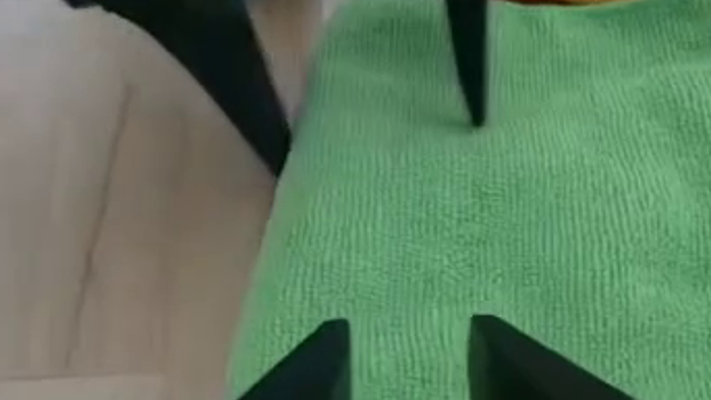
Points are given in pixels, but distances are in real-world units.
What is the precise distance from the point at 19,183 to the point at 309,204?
9.9cm

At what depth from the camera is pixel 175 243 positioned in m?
0.20

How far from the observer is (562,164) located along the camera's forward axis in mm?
204

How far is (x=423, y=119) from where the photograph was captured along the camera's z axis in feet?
0.70

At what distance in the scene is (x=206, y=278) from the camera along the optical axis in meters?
0.19

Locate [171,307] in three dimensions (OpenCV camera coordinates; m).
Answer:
(-0.052, 0.030, 0.187)

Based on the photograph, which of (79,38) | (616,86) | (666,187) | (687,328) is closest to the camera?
(687,328)

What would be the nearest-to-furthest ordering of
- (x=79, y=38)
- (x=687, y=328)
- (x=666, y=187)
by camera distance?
(x=687, y=328) → (x=666, y=187) → (x=79, y=38)

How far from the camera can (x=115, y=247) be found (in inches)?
7.86

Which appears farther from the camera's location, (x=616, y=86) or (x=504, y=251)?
(x=616, y=86)

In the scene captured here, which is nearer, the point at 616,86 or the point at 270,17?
the point at 616,86

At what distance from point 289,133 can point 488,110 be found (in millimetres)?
63

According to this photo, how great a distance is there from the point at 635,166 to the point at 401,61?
0.08 metres

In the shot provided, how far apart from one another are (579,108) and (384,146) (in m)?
0.06

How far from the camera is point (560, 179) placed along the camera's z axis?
202 mm

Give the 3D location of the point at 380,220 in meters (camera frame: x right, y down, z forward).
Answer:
(0.007, 0.006, 0.189)

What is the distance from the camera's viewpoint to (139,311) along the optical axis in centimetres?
18.6

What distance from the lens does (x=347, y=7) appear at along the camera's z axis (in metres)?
0.24

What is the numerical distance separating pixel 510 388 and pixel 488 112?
14.2 centimetres

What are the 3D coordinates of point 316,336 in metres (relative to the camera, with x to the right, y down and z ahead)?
(-0.006, 0.020, 0.096)

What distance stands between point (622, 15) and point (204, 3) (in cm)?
13.7

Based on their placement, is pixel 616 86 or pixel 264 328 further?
pixel 616 86

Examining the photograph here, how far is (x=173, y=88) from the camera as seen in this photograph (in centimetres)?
24.2
